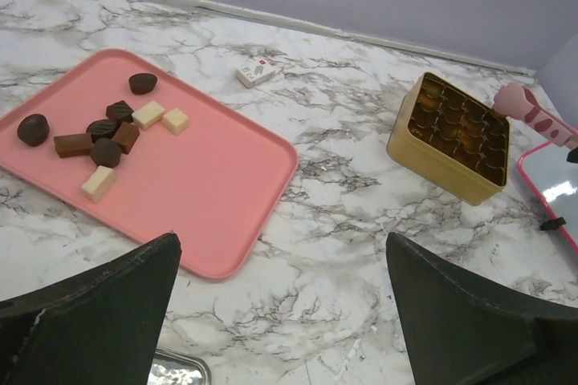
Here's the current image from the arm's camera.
**Question:** can u tell if the pink tray near (220,184) is left or right of gripper
**Answer:** Left, I think.

**Question:** How far across, left or right, is the chocolate near (103,132) from the jaws? A rough figure will do.
**Answer:** Estimate: 22 cm left.

**Question:** how far in front of the tool tip is the chocolate near (103,132), along the approach
A rough figure will do.
**Answer:** About 23 cm, forward only.

